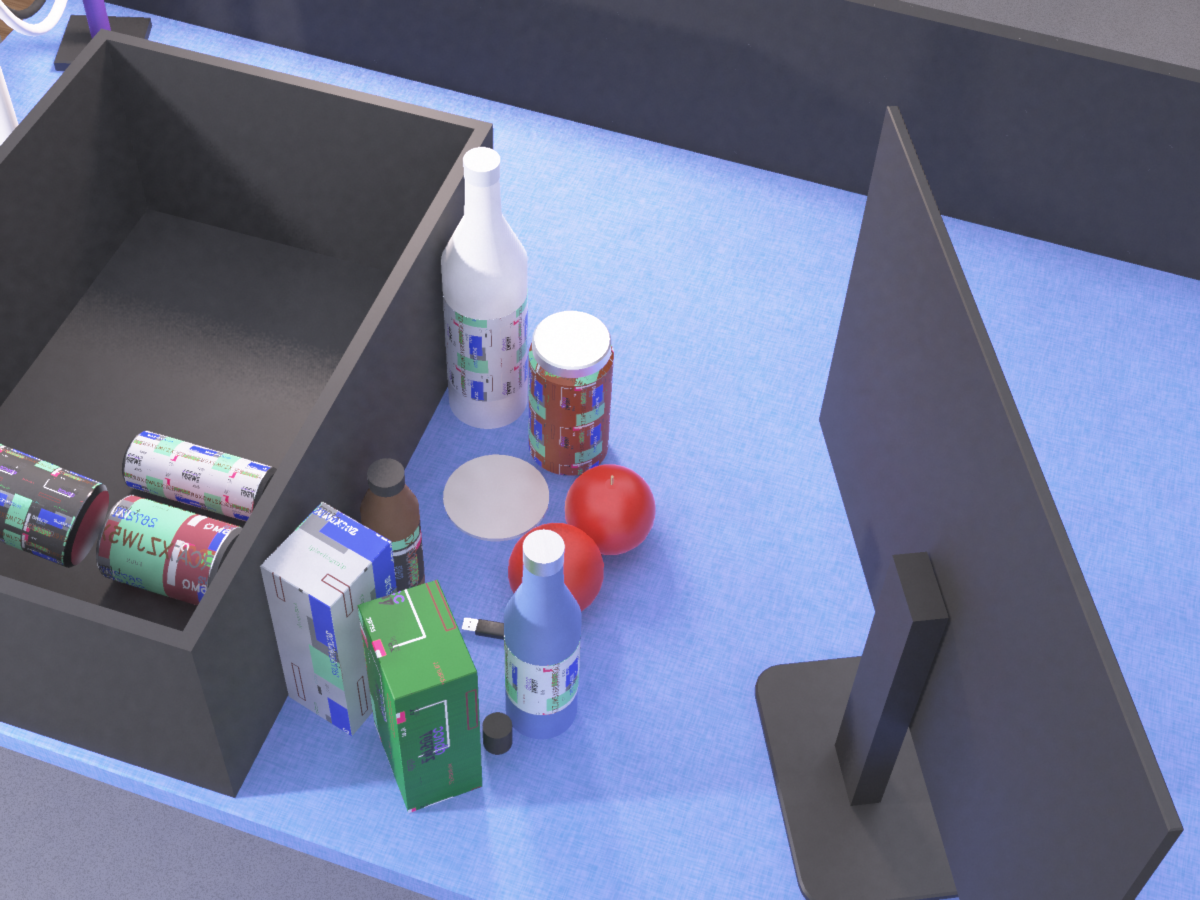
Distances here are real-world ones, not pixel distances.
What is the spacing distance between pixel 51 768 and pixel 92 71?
3.138ft

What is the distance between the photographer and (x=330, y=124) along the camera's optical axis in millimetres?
1536

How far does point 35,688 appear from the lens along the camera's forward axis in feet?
4.121

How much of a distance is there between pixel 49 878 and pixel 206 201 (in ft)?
2.871

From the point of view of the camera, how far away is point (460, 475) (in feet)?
4.931

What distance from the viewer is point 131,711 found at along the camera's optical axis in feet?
4.040

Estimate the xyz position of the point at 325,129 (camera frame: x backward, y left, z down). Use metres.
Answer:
(-1.543, 0.261, -0.305)

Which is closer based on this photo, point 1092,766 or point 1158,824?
point 1158,824

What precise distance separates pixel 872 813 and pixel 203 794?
0.534 meters

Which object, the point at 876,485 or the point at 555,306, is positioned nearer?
the point at 876,485

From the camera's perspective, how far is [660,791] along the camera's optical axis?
4.303ft

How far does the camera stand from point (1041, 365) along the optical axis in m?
1.622

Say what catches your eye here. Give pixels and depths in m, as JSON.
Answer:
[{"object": "jar", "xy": [570, 392], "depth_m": 1.414}, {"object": "monitor", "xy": [953, 620], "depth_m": 1.087}]

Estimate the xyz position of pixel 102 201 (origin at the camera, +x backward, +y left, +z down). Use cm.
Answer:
(-161.9, 49.6, -24.8)

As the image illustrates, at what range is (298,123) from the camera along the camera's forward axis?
154.9 cm

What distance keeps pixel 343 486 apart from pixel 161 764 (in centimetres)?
26.5

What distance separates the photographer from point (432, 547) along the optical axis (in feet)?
4.775

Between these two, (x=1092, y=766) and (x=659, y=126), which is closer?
(x=1092, y=766)
